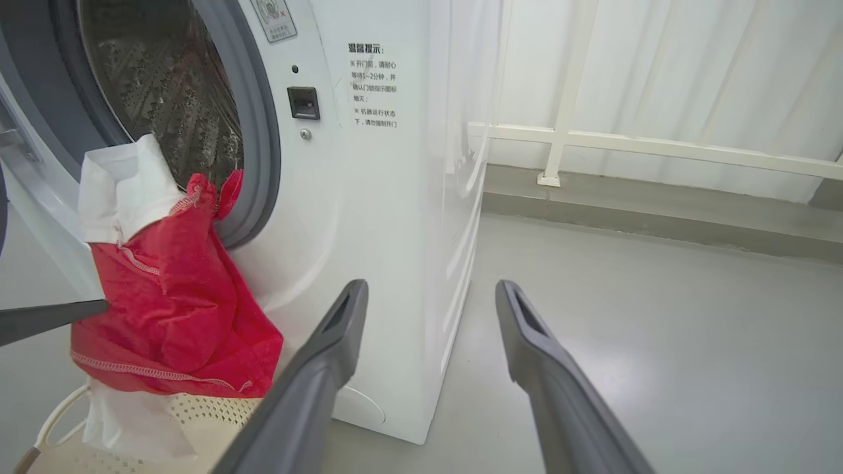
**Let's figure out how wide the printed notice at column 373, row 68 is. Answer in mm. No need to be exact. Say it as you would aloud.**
Thirty-two millimetres

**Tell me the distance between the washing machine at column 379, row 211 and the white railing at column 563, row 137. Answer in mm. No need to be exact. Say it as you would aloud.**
One thousand eighteen millimetres

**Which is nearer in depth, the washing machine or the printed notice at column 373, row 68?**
The printed notice

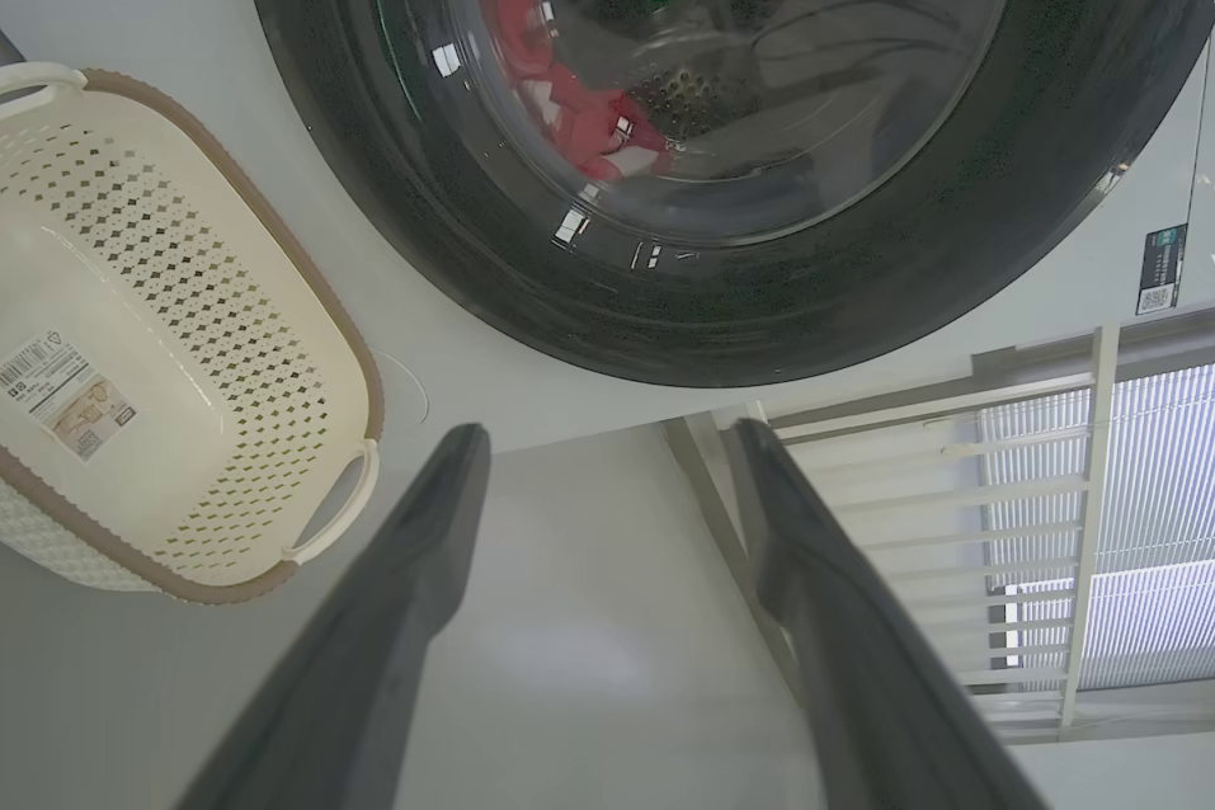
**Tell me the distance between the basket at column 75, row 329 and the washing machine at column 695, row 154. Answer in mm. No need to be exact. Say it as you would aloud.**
Four hundred seventy-four millimetres

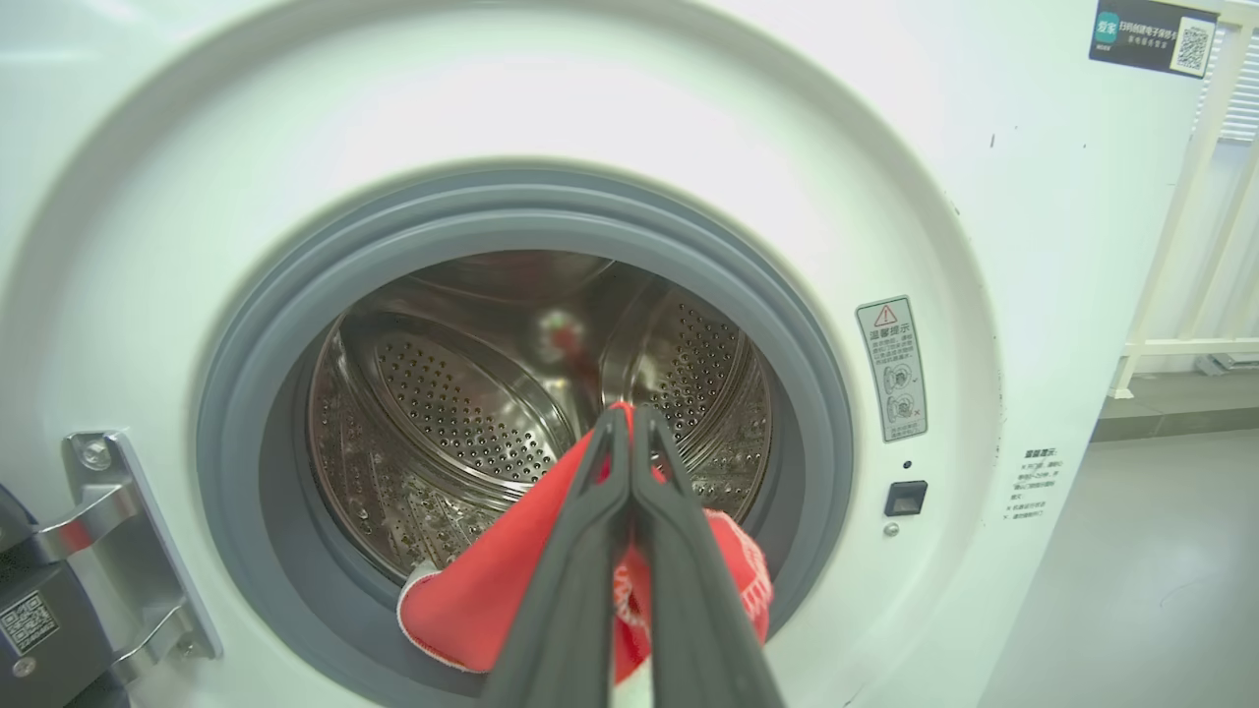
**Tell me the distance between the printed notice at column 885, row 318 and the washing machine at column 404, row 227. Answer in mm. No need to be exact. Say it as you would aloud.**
Two hundred twenty-six millimetres

